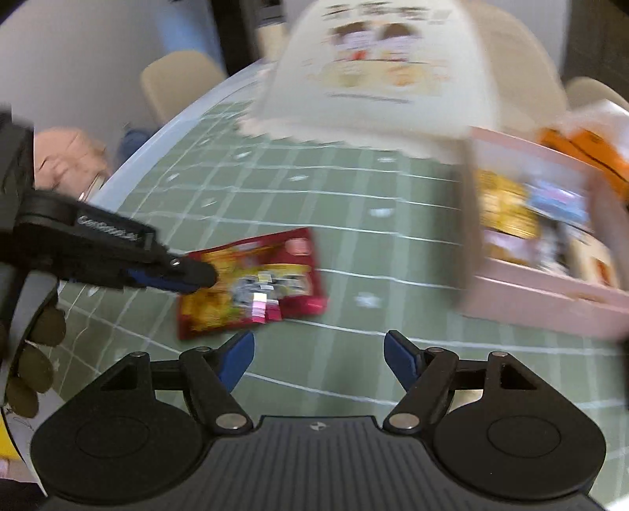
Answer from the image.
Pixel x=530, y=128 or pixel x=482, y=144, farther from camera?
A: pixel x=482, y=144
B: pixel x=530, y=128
B
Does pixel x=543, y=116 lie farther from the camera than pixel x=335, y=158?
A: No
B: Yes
B
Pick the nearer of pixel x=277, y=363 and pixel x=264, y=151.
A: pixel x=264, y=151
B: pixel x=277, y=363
B
